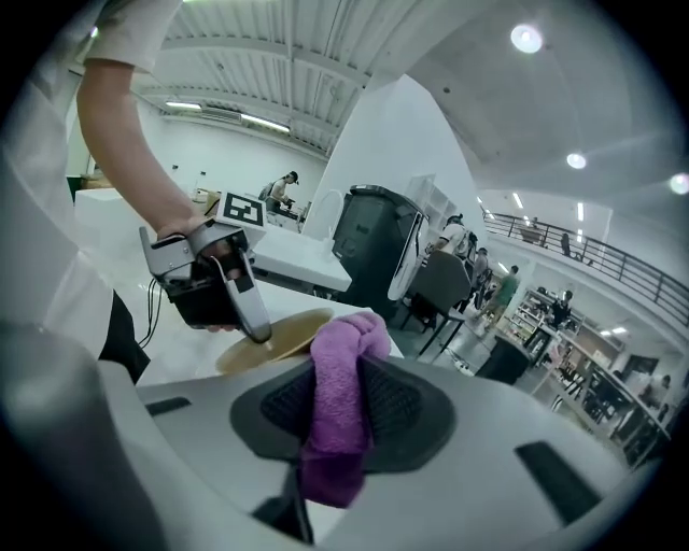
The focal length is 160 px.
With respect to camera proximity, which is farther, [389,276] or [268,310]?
[389,276]

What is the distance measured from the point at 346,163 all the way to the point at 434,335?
1.614 meters

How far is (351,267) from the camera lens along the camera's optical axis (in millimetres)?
1160

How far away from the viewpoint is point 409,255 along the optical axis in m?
1.254

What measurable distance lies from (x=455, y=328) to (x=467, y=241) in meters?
1.050

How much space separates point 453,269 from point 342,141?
1.373 metres

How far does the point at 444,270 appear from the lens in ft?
3.529

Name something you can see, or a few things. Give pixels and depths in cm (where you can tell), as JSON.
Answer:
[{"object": "bowl", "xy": [275, 339], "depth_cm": 17.1}, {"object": "cloth", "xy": [339, 399]}]

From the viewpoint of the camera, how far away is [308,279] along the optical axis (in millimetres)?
556

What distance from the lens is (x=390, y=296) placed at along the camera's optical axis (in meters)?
1.321

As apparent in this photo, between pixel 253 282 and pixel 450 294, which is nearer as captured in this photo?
pixel 253 282

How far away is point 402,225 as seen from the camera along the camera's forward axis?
43.44 inches

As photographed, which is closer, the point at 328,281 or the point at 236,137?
the point at 328,281

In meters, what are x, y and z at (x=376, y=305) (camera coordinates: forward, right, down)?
(1.300, 0.268, 0.274)

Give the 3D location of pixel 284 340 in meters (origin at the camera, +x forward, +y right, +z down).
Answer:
(0.170, -0.067, 0.078)

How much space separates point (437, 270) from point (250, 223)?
49.50 inches

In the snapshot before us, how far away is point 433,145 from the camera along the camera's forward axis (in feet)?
6.674

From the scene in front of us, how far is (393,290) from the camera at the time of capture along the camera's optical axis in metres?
1.308
